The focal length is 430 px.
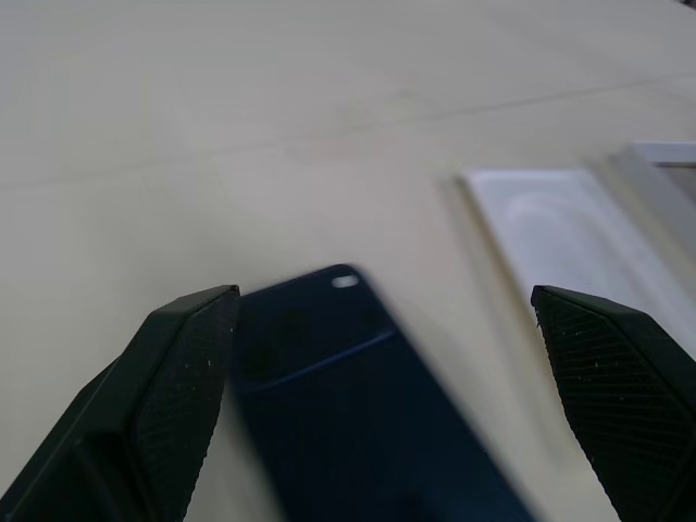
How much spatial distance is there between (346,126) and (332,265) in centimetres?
12.4

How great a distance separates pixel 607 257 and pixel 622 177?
0.085 metres

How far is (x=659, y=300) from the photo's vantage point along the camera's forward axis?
0.222 metres

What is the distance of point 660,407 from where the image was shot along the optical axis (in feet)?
0.203

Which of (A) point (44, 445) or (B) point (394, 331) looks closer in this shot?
(A) point (44, 445)

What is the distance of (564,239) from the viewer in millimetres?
241

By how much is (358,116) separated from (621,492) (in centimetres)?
25.9

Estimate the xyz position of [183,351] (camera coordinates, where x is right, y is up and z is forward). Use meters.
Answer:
(-0.027, -0.015, 0.070)

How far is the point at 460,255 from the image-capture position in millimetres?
219

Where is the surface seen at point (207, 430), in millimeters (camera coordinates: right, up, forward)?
(-26, -31, 79)

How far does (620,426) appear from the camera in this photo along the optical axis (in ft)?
0.231

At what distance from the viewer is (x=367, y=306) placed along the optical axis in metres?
0.184

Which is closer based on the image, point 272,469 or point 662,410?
point 662,410

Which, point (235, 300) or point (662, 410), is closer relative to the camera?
point (662, 410)

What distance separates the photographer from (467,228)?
0.232 meters

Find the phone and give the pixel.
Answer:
[360, 402]

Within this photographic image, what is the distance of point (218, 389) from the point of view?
8.6cm

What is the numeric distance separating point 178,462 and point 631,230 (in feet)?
0.909
